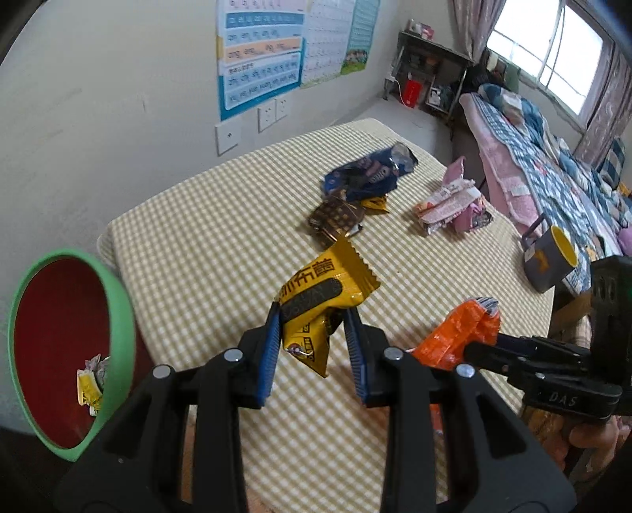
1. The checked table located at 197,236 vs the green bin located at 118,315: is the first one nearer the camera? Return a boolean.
false
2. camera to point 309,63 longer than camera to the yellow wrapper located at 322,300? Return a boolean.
true
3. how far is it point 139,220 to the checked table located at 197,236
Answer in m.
0.097 meters
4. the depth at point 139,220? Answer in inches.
10.0 inches
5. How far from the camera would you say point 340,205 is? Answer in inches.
10.0 inches
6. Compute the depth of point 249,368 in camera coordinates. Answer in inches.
2.9 inches
